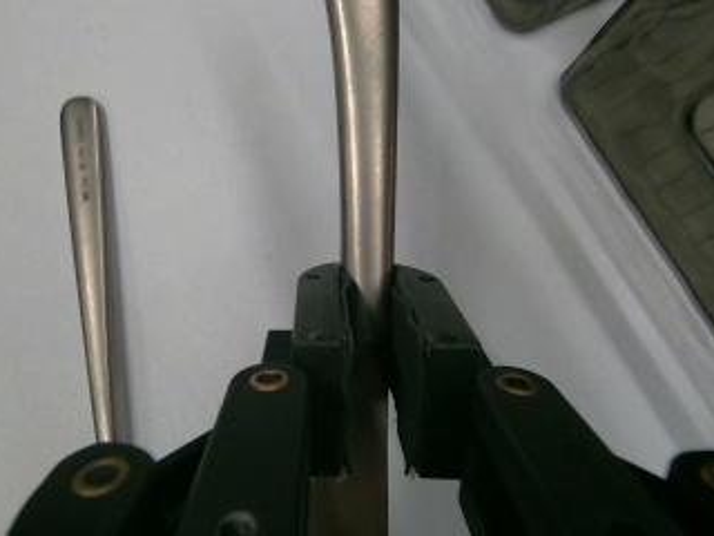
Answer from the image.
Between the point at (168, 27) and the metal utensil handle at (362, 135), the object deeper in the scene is the point at (168, 27).
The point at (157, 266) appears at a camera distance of 14.2 cm.
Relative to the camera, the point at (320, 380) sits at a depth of 7.2 cm.
